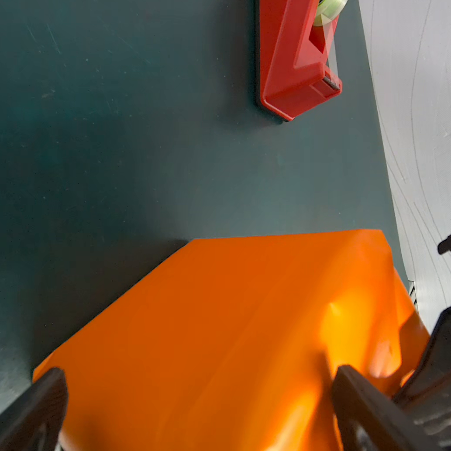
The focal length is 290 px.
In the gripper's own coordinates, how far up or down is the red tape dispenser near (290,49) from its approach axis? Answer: Move 10.0 cm up.
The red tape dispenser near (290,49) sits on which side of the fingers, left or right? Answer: It's right for the red tape dispenser near (290,49).
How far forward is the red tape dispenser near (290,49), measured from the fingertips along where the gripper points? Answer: 25.3 cm more.
